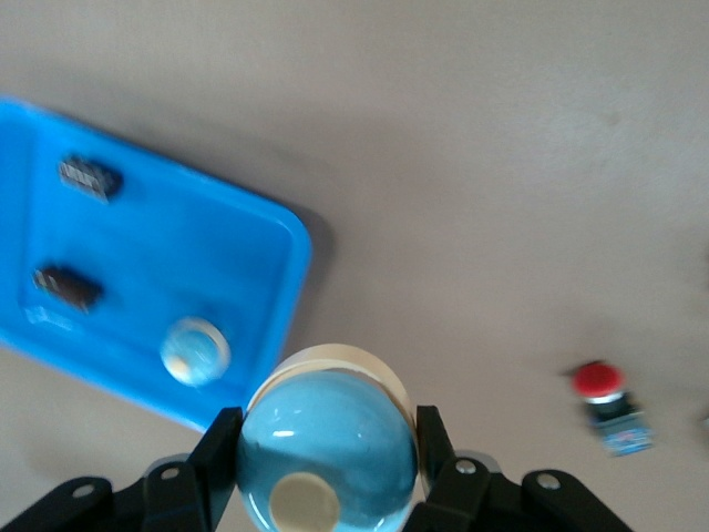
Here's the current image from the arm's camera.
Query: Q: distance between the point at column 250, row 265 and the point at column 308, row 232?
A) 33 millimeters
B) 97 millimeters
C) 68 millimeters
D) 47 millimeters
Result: C) 68 millimeters
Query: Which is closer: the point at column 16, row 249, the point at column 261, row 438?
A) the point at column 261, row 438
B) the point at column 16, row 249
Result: A) the point at column 261, row 438
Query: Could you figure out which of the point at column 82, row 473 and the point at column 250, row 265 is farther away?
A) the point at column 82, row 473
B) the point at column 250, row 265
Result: A) the point at column 82, row 473
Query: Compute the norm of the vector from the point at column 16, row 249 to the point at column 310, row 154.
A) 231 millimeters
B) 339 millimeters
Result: B) 339 millimeters
